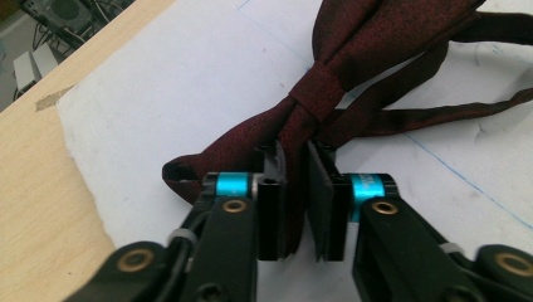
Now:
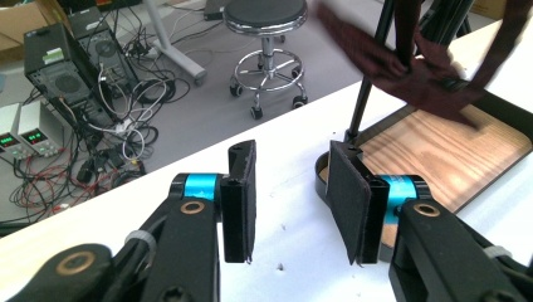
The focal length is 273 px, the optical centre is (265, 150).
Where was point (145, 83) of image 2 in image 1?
out of view
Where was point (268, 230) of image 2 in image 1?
out of view
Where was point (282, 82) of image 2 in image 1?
out of view
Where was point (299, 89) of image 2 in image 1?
out of view
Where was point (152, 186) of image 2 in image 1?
out of view
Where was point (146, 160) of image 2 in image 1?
hidden
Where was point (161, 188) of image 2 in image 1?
out of view
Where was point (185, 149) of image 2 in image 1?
hidden
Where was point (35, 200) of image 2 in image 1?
hidden
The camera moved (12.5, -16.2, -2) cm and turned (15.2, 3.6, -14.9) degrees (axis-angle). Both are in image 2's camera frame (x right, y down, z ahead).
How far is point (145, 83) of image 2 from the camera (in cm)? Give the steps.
Same point in image 1: out of view, so can't triangulate
Estimated depth ≈ 144.3 cm
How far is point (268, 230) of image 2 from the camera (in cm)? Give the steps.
Same point in image 1: out of view, so can't triangulate
Estimated depth ≈ 22.9 cm
